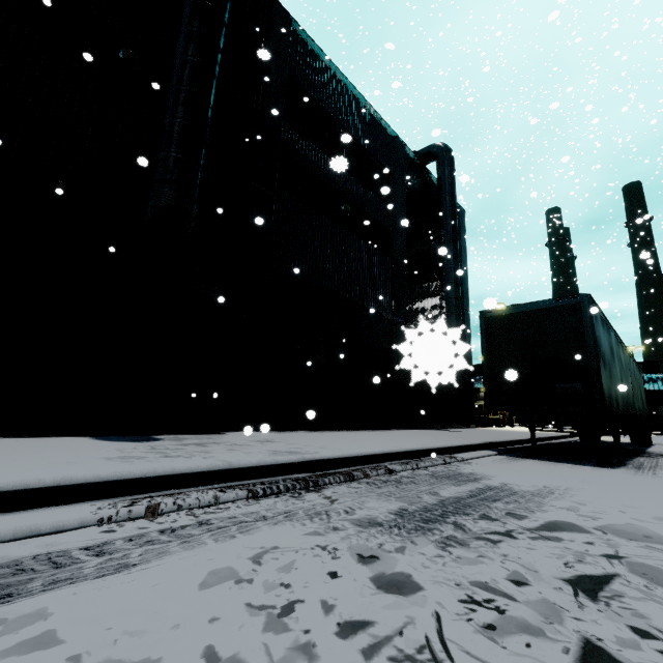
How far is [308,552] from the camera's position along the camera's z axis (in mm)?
2203

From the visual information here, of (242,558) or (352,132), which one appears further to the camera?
(352,132)

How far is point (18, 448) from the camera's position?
14.1 feet

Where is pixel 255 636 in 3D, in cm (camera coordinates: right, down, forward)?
(-32, 127, 138)

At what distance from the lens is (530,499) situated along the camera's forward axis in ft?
13.2

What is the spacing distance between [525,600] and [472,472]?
4.33 meters

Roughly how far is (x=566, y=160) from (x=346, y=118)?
11.2 meters

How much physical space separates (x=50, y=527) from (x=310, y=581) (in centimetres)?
190

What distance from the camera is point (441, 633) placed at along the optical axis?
147 cm

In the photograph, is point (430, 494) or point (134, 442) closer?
point (430, 494)

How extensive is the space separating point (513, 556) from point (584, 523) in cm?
145

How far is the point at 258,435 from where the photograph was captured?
796cm

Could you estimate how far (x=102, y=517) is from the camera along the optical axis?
252 cm

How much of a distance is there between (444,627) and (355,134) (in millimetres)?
16977

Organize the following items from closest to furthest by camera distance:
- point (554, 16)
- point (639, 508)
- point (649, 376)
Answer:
point (639, 508)
point (554, 16)
point (649, 376)

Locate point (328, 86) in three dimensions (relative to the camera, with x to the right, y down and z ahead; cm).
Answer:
(-11, -1032, 1397)

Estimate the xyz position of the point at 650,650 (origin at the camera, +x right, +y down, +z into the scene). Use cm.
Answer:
(136, 136, 141)

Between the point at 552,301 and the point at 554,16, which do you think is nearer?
the point at 554,16

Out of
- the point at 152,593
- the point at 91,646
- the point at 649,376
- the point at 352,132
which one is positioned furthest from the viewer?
the point at 649,376

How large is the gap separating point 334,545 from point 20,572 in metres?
1.81

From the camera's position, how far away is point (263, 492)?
139 inches

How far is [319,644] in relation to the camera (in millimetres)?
1352

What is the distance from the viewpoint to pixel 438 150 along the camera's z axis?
18688 millimetres
